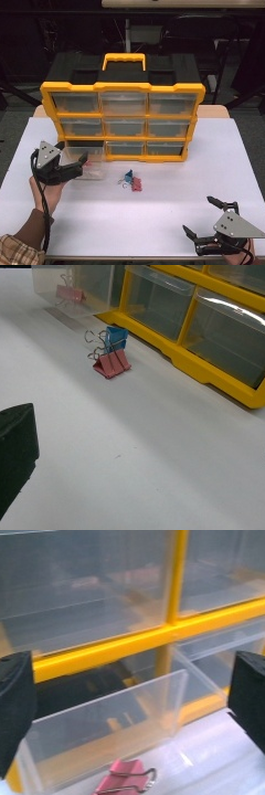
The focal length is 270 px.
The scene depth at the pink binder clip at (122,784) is one hundred eighty-five millimetres.
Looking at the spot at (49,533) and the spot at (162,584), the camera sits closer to the spot at (49,533).
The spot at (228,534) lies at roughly one hundred seventy-four millimetres from the camera.
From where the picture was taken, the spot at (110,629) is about one hundred sixty-seven millimetres away.
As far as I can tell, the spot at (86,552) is one hundred thirty-five millimetres from the camera.
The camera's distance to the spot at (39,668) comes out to one hundred fifty-one millimetres.
